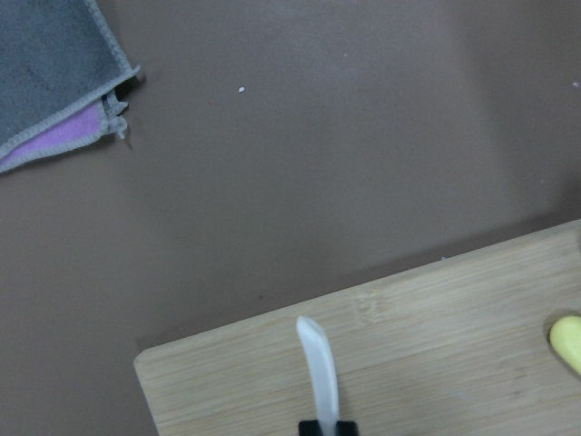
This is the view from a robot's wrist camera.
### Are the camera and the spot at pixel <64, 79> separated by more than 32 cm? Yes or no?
No

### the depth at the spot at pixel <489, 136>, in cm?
23.2 cm

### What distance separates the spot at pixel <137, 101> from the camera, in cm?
25.2 cm

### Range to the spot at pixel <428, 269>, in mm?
229 mm

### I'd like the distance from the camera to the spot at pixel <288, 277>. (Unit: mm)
251 mm

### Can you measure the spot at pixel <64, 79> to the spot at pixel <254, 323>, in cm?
18.1 cm

